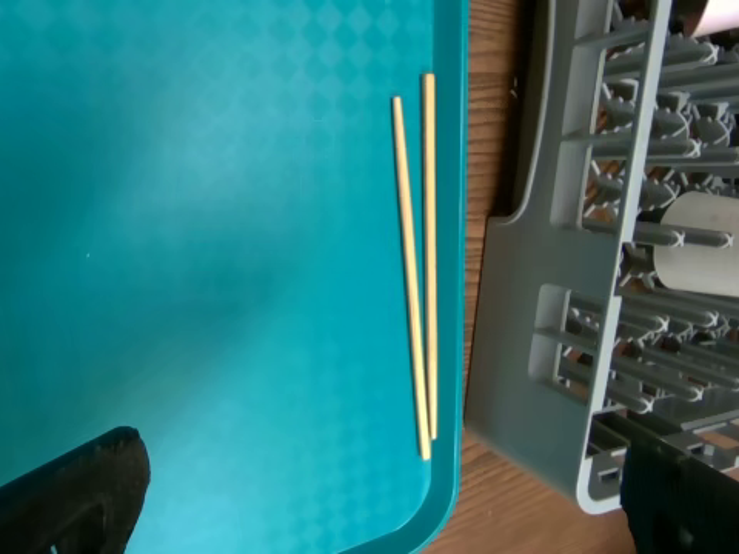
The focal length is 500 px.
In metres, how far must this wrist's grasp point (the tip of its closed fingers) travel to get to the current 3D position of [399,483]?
0.277

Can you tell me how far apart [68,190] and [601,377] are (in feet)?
0.926

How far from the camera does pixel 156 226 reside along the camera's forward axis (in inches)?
9.91

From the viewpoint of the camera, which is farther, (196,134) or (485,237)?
(485,237)

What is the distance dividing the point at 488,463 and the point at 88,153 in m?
0.337

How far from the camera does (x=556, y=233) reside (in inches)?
11.44

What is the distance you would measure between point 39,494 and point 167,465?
0.757ft

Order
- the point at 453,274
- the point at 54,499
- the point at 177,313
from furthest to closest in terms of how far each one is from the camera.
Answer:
the point at 453,274
the point at 177,313
the point at 54,499

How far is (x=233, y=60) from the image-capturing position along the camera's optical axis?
25.1 cm

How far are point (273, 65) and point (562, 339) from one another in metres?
0.222

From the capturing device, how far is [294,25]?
26.0cm

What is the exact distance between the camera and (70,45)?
22.2 centimetres

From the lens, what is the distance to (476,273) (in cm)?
34.5

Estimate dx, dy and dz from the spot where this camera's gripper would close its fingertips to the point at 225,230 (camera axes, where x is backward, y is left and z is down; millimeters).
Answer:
(-170, 78, -59)

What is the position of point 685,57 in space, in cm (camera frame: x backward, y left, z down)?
(-27.6, -18.0, -12.5)

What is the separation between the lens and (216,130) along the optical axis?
254 millimetres

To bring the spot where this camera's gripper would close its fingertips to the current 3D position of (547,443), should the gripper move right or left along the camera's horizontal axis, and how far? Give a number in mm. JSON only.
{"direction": "right", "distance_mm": 106}

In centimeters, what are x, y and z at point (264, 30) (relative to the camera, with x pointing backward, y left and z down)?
(-25.4, 5.3, -12.5)

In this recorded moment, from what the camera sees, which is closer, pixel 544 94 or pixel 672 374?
pixel 544 94

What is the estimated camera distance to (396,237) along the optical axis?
0.309m

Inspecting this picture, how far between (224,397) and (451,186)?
182 mm

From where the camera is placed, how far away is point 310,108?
10.69 inches

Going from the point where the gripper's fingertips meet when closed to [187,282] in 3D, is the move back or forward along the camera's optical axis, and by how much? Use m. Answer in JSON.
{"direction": "forward", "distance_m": 0.168}

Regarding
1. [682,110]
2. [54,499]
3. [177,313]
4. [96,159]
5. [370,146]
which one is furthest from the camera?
[682,110]

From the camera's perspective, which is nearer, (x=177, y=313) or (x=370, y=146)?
(x=177, y=313)

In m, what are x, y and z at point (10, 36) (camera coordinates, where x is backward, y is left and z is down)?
(-0.213, 0.151, -0.101)

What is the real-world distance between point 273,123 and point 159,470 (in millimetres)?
198
